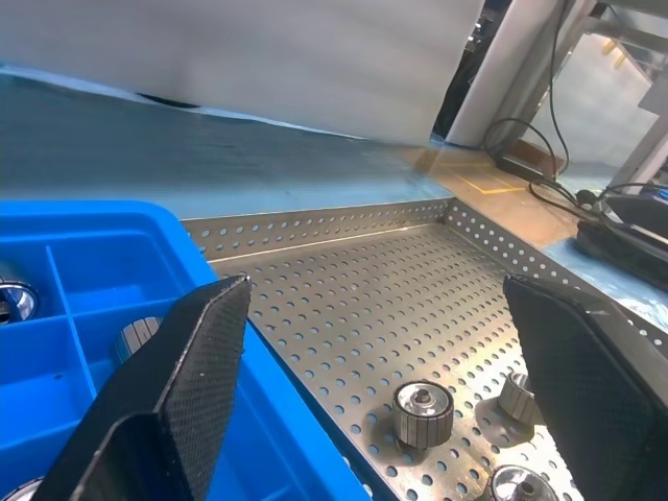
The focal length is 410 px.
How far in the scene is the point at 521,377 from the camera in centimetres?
29.4

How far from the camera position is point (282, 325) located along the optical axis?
0.27 m

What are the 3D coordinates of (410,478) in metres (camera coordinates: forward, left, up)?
(0.217, -0.040, -0.121)

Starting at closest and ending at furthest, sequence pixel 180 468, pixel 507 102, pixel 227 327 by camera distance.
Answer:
pixel 180 468
pixel 227 327
pixel 507 102

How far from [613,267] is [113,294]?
70.1 cm

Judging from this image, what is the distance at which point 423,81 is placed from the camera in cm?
78.0

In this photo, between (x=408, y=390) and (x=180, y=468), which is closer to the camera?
(x=180, y=468)

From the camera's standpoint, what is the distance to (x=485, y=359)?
0.33 meters

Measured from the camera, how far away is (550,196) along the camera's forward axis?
91.6 cm

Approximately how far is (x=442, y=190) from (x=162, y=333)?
662 mm

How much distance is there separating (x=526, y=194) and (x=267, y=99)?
0.58m

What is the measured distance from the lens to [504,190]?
2.760 feet

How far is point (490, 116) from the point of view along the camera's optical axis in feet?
3.48

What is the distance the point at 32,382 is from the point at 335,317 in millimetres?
181

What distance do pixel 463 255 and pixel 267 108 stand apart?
1.190 feet

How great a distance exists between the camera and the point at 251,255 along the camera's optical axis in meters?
0.33

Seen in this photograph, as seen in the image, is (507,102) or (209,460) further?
(507,102)

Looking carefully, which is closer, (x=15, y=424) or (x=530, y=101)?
(x=15, y=424)

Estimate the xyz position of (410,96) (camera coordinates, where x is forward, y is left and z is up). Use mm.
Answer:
(783, -144, 301)

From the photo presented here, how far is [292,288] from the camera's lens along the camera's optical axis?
315 millimetres

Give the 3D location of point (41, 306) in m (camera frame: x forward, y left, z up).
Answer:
(0.190, 0.138, -0.025)

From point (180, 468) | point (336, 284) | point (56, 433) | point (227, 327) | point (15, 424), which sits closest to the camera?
point (180, 468)

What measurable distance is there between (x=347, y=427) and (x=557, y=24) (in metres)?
1.12
